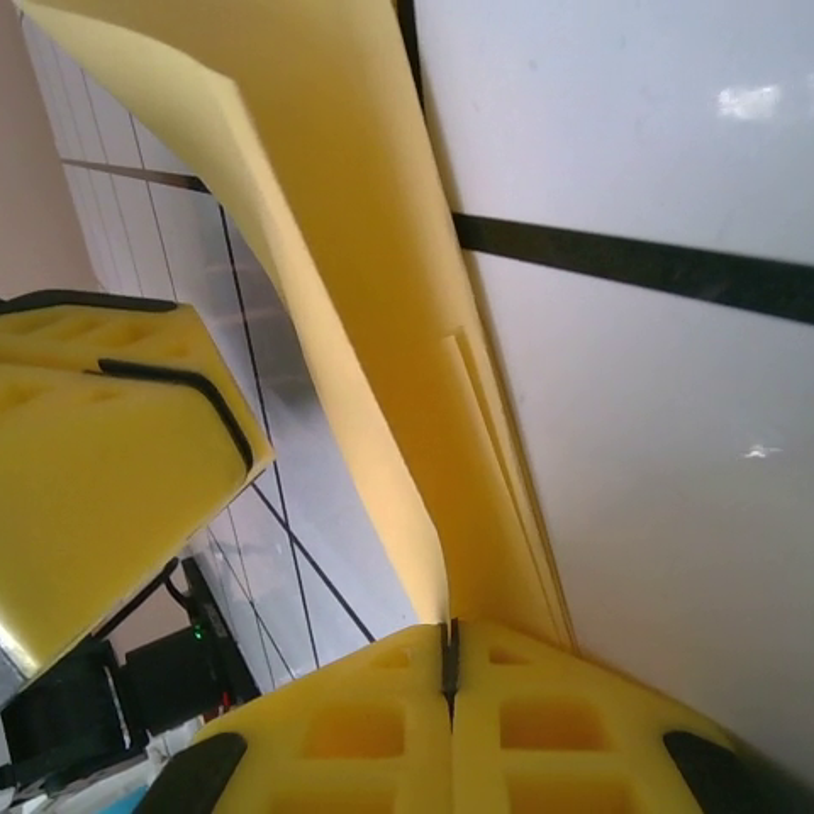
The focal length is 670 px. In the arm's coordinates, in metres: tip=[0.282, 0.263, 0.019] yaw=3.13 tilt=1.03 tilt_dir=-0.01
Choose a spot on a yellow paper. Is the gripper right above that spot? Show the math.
Yellow paper: pixel (285, 100)
Where the gripper would land: (506, 635)
Gap right in the image ≈ -0.015 m
Gap up in the image ≈ 0.071 m
Image right, in the arm's axes = (cos(yaw), sin(yaw)) = (cos(3.13), sin(3.13)) = (-1.000, 0.012)
Image up, in the arm's axes = (-sin(yaw), cos(yaw)) = (-0.012, -1.000)
Move = gap right × image right + gap up × image up = -0.015 × (-1.000, 0.012) + 0.071 × (-0.012, -1.000) = (0.014, -0.071) m
New position = tip + move = (0.282, 0.263) + (0.014, -0.071) = (0.296, 0.192) m
Distance to move = √(0.014² + (-0.071)²) = 0.072 m
Lined up (within 0.02 m)? 0.072 ≥ 0.02, so no
